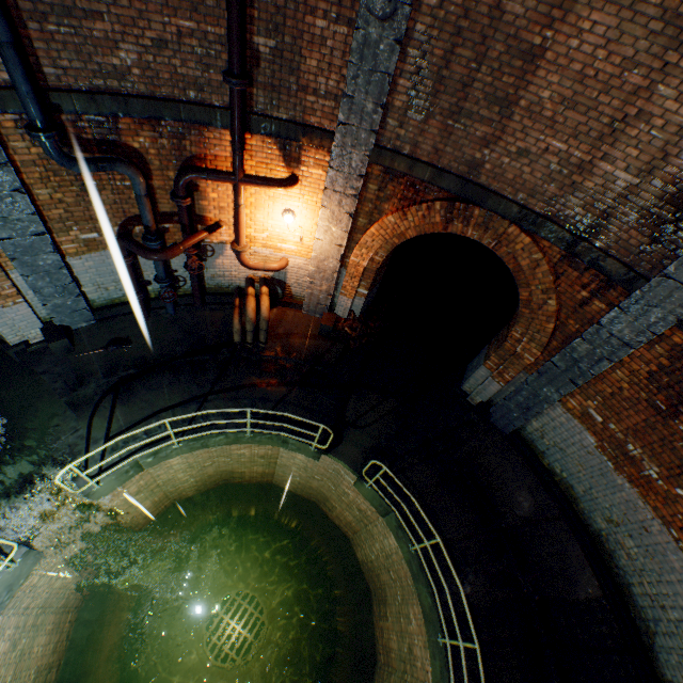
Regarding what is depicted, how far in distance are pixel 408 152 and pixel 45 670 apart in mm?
13132

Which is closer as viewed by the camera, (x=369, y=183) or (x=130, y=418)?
(x=369, y=183)

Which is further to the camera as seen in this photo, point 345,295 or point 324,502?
point 324,502

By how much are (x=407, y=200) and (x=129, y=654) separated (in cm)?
1746

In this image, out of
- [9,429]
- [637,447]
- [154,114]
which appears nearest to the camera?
[154,114]

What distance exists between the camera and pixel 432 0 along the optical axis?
14.6ft

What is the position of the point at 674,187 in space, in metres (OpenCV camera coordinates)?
(4.40, -2.03, 4.50)

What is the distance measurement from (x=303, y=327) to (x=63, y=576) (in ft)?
25.2

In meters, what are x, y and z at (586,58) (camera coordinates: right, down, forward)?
(3.11, -3.59, 4.33)

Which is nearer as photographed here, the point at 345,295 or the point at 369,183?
the point at 369,183

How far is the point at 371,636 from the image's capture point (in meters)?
10.1

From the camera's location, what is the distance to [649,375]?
5555mm

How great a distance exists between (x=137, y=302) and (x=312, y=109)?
5415mm

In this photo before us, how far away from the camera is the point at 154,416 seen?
7.19m

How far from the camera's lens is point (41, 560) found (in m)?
6.50

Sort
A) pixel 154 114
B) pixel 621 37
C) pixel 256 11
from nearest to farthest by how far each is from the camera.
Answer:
pixel 621 37 < pixel 256 11 < pixel 154 114

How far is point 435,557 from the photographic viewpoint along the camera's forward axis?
6750 mm

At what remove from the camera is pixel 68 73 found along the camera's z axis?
15.2ft

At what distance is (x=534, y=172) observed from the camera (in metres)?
5.36

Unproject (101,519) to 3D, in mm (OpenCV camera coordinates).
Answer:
(-5500, 4079, 7840)

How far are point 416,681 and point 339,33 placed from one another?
11943 millimetres

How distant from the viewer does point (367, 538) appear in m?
9.67

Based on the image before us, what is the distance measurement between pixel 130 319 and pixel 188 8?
19.6ft
